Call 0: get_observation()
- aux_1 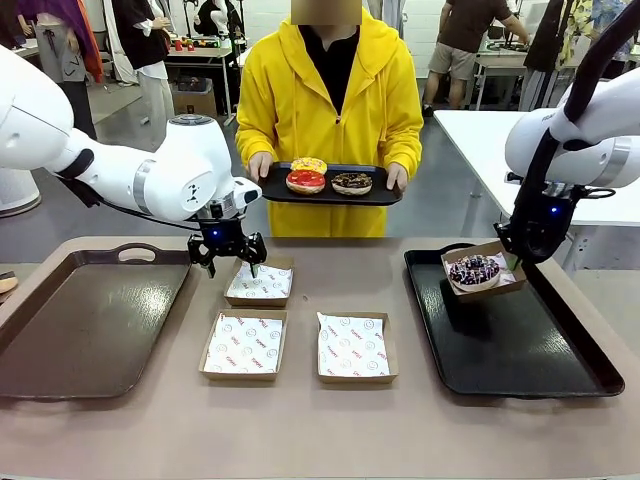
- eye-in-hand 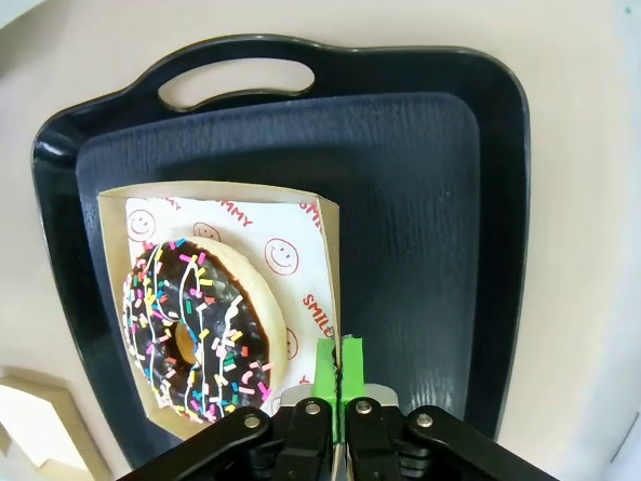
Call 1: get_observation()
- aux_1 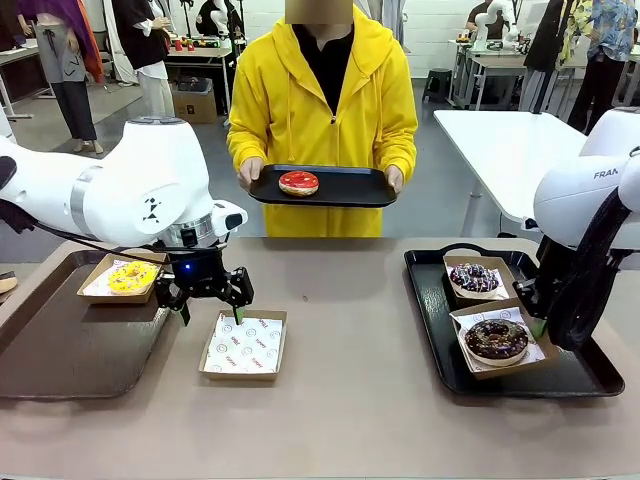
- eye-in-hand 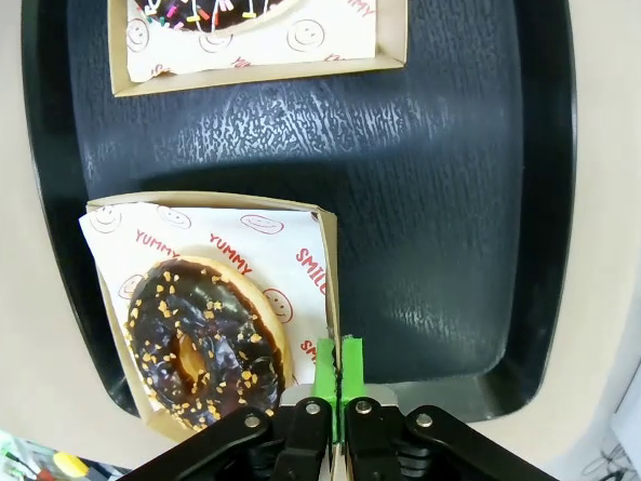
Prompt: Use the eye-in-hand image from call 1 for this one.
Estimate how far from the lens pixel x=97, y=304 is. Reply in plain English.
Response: Relative to the camera, pixel x=97, y=304 sits at a depth of 22.5 centimetres.

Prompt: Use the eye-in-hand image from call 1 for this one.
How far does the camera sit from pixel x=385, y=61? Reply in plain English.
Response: The range from the camera to pixel x=385, y=61 is 15.3 centimetres.

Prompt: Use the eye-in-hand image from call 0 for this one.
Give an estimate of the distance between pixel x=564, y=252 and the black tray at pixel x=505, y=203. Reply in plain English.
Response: As the crow flies, pixel x=564, y=252 to the black tray at pixel x=505, y=203 is 6.2 centimetres.

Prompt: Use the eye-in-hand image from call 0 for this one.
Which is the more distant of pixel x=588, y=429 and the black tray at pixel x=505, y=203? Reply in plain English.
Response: Of pixel x=588, y=429 and the black tray at pixel x=505, y=203, the one with the larger depth is pixel x=588, y=429.

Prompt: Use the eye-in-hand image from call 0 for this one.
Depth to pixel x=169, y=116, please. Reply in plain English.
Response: The z-distance from the camera to pixel x=169, y=116 is 20.6 centimetres.

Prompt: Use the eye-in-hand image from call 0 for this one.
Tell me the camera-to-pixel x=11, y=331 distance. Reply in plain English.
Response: Pixel x=11, y=331 is at a depth of 28.6 centimetres.

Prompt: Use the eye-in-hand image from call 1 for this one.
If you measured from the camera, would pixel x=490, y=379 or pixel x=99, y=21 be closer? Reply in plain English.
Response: Of the two, pixel x=490, y=379 and pixel x=99, y=21, the one nearest the camera is pixel x=99, y=21.

